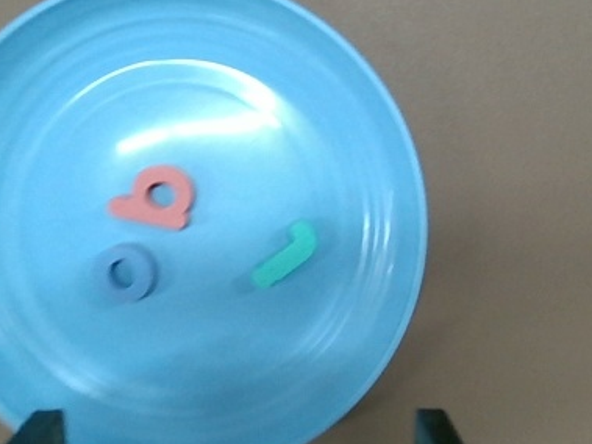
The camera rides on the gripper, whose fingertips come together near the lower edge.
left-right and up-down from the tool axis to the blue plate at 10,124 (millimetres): 98 to the left, then 83 up
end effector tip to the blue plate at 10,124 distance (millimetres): 154
